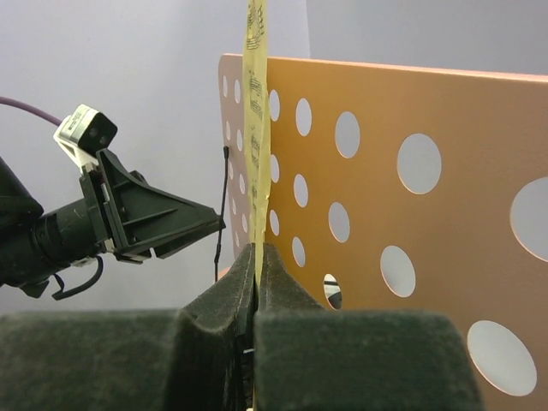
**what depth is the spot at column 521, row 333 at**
Around 91mm

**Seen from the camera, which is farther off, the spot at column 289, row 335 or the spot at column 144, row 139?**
The spot at column 144, row 139

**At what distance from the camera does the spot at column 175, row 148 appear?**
Around 776mm

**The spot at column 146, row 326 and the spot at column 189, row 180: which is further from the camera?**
The spot at column 189, row 180

